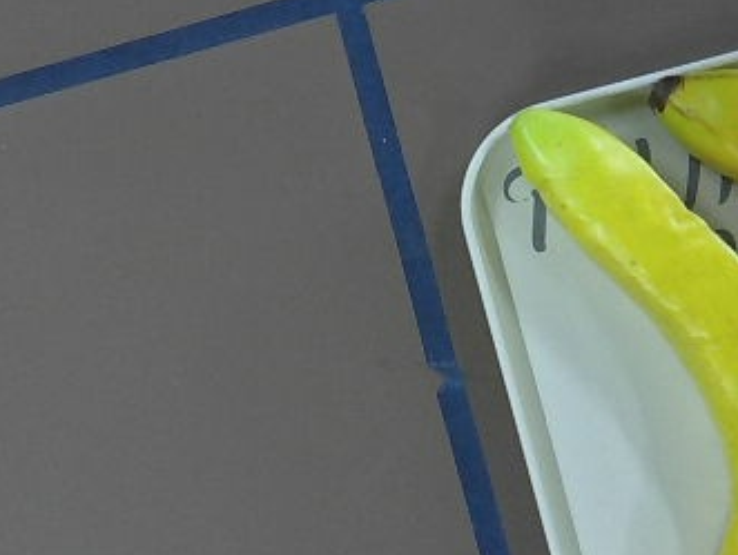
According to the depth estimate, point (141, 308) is thirty-six centimetres from the camera.
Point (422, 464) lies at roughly thirty-seven centimetres from the camera.
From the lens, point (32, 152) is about thirty-six centimetres away.
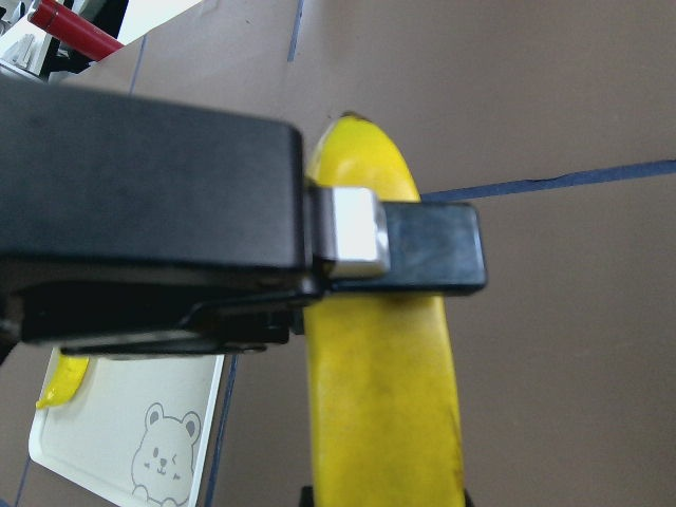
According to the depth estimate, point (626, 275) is thirty-one centimetres from the camera.
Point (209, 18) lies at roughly seventy-five centimetres from the camera.
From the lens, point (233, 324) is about thirteen centimetres away.
